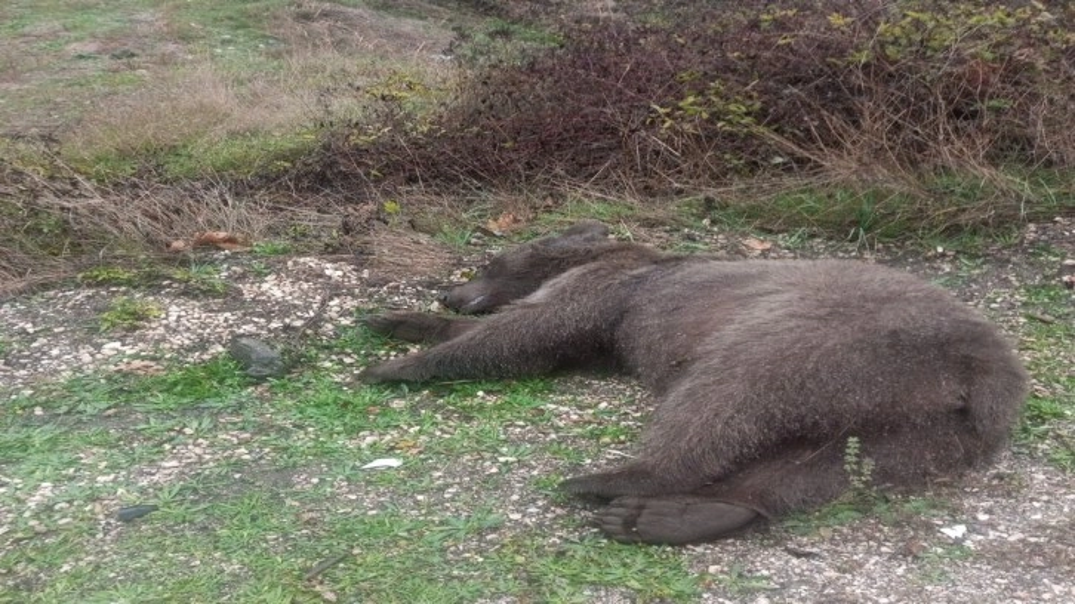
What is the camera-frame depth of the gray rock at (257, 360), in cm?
464.5
